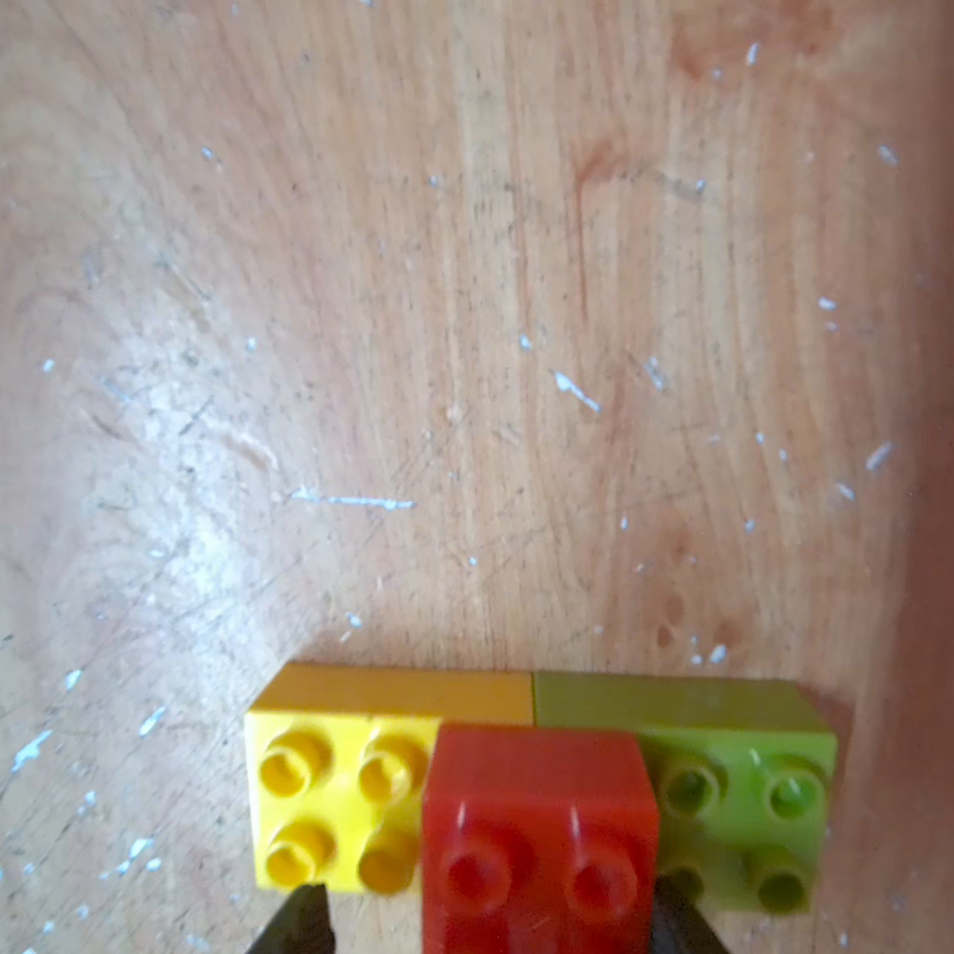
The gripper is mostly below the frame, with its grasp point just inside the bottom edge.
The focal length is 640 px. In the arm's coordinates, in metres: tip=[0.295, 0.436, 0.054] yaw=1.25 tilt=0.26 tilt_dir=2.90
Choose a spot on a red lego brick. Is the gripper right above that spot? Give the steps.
Red lego brick: pixel (535, 927)
Going straight down, the gripper lands at: (491, 920)
Error right in the image ≈ 0.006 m
Error up in the image ≈ 0.003 m
Image right, in the arm's axes = (cos(yaw), sin(yaw)) = (cos(1.25), sin(1.25)) = (0.315, 0.949)
Image up, in the arm's axes = (-sin(yaw), cos(yaw)) = (-0.949, 0.315)
Move = error right · image right + error up · image up = 0.006 · (0.315, 0.949) + 0.003 · (-0.949, 0.315) = (-0.001, 0.007) m
New position = tip + move = (0.295, 0.436) + (-0.001, 0.007) = (0.294, 0.443) m
Distance to move = √((-0.001)² + 0.007²) = 0.007 m
Lined up (within 0.02 m)? 0.007 < 0.02, so yes
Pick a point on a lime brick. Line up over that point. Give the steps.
Lime brick: pixel (745, 810)
Going straight down, the gripper lands at: (491, 920)
Error right in the image ≈ 0.041 m
Error up in the image ≈ 0.009 m
Image right, in the arm's axes = (cos(yaw), sin(yaw)) = (cos(1.25), sin(1.25)) = (0.315, 0.949)
Image up, in the arm's axes = (-sin(yaw), cos(yaw)) = (-0.949, 0.315)
Move = error right · image right + error up · image up = 0.041 · (0.315, 0.949) + 0.009 · (-0.949, 0.315) = (0.004, 0.042) m
New position = tip + move = (0.295, 0.436) + (0.004, 0.042) = (0.299, 0.478) m
Distance to move = √(0.004² + 0.042²) = 0.042 m
Lined up to begin with (within 0.02 m)? 0.042 ≥ 0.02, so no
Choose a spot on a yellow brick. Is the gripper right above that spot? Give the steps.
Yellow brick: pixel (338, 810)
Going straight down, the gripper lands at: (491, 920)
Error right in the image ≈ -0.027 m
Error up in the image ≈ 0.007 m
Image right, in the arm's axes = (cos(yaw), sin(yaw)) = (cos(1.25), sin(1.25)) = (0.315, 0.949)
Image up, in the arm's axes = (-sin(yaw), cos(yaw)) = (-0.949, 0.315)
Move = error right · image right + error up · image up = -0.027 · (0.315, 0.949) + 0.007 · (-0.949, 0.315) = (-0.015, -0.023) m
New position = tip + move = (0.295, 0.436) + (-0.015, -0.023) = (0.280, 0.413) m
Distance to move = √((-0.015)² + (-0.023)²) = 0.027 m
Lined up (within 0.02 m)? 0.027 ≥ 0.02, so no
